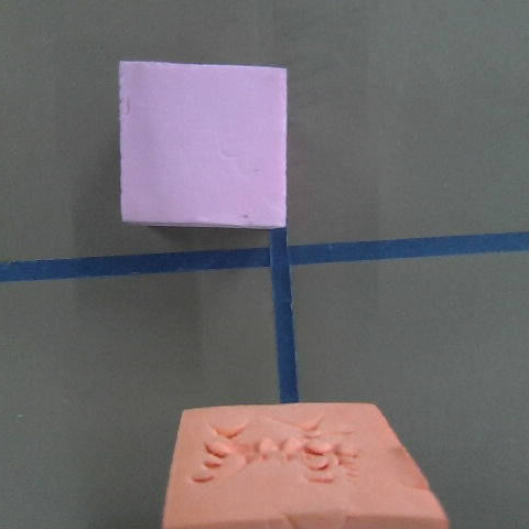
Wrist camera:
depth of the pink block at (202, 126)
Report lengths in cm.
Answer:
19 centimetres.
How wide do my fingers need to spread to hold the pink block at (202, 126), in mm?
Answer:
61 millimetres.
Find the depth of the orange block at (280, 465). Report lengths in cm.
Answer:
13 centimetres.
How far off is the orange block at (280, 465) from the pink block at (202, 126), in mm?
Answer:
122 millimetres.
